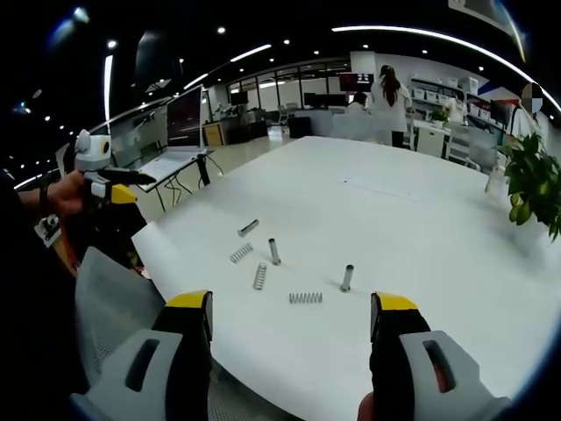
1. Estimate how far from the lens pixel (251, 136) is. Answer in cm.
Around 498.8 centimetres.
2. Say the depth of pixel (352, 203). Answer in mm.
I'd estimate 484 millimetres.
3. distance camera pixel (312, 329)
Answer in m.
The camera is 0.230 metres from pixel (312, 329).
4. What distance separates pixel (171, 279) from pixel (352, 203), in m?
My estimate is 0.486 metres.
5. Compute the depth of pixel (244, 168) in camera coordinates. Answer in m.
Around 0.794 metres.
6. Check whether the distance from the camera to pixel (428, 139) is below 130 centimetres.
Nope.
